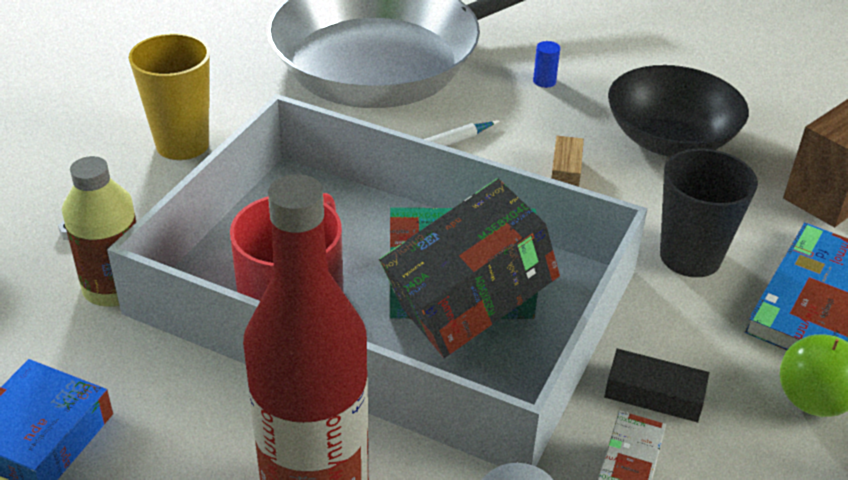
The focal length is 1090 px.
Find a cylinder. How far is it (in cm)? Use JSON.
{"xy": [546, 64], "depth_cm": 120.9}
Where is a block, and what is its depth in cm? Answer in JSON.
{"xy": [657, 385], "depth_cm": 86.6}
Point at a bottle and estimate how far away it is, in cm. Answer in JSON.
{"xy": [96, 226], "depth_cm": 89.0}
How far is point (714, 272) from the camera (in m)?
1.001
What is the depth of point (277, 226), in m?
0.599
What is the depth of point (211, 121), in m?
1.163
